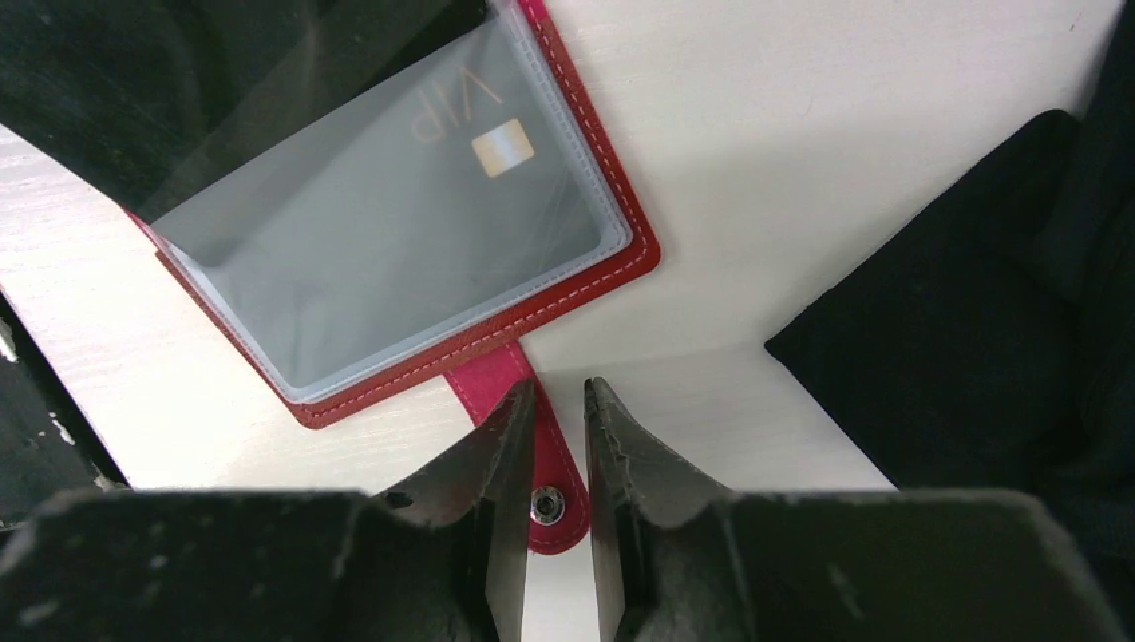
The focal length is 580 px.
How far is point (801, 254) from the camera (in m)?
0.137
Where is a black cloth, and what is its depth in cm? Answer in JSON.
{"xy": [958, 353], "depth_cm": 13.8}
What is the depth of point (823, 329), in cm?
14.0
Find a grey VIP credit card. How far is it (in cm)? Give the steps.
Position in the image: (427, 207)
Opposite edges: (230, 326), (573, 122)
Size in pixels = √((573 - 230)² + (326 - 122)²) = 399 px
Real size ≈ 9.3 cm
Depth = focal length · real size / size in pixels = 580 · 9.3 / 399 = 13.5 cm
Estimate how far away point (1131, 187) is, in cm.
11.6
